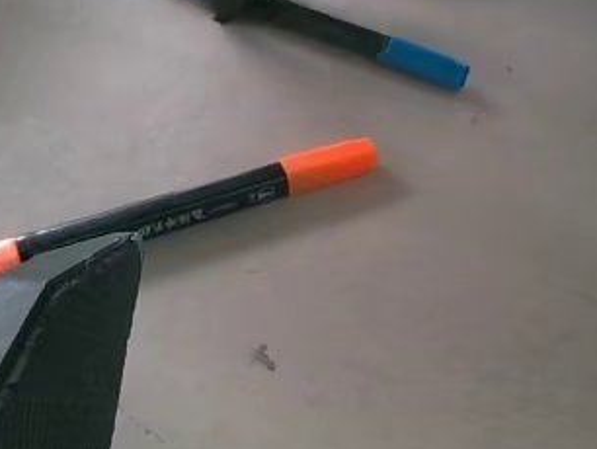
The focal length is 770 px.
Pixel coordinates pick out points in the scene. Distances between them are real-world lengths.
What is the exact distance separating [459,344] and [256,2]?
16.3 cm

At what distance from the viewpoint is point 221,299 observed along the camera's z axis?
0.212 meters

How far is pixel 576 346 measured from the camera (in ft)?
0.664

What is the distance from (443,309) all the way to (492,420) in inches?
1.36

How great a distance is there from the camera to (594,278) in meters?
0.218

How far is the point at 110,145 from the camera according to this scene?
0.252 m

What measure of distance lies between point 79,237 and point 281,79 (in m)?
0.098

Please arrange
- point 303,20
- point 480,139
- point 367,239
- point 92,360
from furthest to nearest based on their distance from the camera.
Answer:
point 303,20 > point 480,139 > point 367,239 > point 92,360

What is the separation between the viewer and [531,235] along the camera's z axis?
0.750ft

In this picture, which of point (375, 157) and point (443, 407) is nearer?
point (443, 407)

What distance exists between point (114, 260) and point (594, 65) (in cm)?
24.5

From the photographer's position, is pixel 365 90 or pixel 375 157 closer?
pixel 375 157

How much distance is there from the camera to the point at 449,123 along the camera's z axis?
26.2 centimetres

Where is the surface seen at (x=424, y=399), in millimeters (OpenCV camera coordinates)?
(32, 43, 192)

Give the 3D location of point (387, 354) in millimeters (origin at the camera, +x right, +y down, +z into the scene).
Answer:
(23, 34, 201)

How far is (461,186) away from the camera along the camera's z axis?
0.243 metres

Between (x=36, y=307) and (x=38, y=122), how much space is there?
0.199m

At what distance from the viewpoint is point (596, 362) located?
0.199m

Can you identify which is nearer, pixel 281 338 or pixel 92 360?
pixel 92 360

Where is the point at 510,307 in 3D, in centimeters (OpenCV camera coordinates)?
(5.9, 2.3, 21.1)

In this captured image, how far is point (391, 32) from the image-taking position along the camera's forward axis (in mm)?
299

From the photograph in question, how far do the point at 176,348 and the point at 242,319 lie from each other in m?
0.019

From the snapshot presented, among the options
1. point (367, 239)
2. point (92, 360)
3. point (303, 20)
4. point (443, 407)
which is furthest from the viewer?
point (303, 20)
